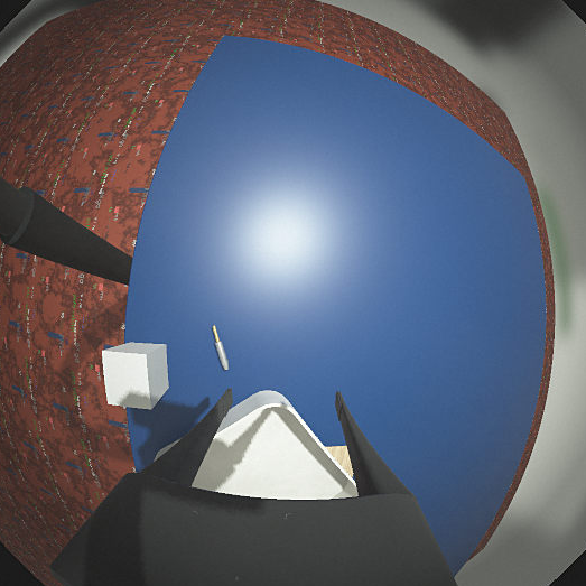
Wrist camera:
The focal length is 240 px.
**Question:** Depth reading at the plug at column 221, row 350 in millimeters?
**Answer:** 250 mm

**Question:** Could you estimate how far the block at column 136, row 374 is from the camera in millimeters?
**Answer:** 170 mm

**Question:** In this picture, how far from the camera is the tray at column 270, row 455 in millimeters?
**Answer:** 255 mm

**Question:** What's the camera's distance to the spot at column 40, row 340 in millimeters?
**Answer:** 780 mm

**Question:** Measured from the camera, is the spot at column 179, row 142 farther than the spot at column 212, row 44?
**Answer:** No

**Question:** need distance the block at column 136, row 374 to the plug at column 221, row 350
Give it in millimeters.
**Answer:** 98 mm

